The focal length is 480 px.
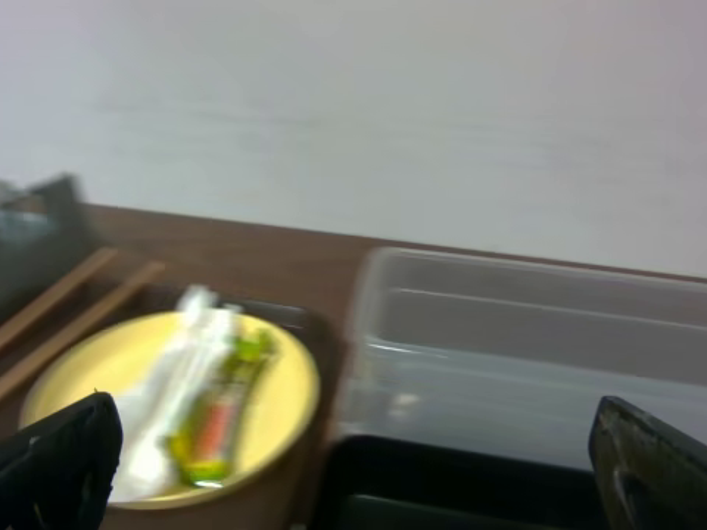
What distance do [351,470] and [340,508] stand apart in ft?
0.07

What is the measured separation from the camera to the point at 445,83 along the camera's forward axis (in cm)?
54.0

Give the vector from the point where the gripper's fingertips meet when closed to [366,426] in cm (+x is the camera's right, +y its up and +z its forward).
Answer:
(1.0, -7.7, 23.6)

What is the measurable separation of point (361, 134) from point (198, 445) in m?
0.41

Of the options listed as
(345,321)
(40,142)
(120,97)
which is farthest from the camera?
(40,142)

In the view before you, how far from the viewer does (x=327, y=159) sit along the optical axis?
59.7 cm

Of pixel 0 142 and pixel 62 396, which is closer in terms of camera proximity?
pixel 62 396

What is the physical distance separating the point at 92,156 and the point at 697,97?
2.413ft

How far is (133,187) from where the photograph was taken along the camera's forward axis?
654mm

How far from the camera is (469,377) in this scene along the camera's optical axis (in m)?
0.38

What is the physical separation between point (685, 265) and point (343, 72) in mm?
476

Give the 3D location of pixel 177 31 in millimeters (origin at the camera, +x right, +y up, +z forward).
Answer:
(-209, 277, 560)

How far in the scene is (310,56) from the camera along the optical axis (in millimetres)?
550

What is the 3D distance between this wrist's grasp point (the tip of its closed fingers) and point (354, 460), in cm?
20.0

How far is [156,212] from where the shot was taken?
0.66 metres

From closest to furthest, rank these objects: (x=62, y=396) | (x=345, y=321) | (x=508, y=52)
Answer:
(x=62, y=396) → (x=345, y=321) → (x=508, y=52)

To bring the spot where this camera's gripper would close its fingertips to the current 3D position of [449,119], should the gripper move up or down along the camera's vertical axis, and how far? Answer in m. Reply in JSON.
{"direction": "up", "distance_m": 0.203}

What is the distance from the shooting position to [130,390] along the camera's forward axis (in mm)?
340

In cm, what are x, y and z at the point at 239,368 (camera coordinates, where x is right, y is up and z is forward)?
(-8.5, -7.7, 35.5)

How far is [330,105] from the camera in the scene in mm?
569

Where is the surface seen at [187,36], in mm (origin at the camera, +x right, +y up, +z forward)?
(-196, 272, 560)

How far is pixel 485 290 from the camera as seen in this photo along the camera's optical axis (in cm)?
36.3

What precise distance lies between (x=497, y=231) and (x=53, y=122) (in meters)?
0.60

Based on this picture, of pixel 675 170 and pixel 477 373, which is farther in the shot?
pixel 675 170

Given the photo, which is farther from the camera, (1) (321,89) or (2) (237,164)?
(2) (237,164)

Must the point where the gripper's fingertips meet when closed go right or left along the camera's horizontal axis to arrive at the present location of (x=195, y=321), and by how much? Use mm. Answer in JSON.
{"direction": "left", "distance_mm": 130}

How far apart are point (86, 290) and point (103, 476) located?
429 millimetres
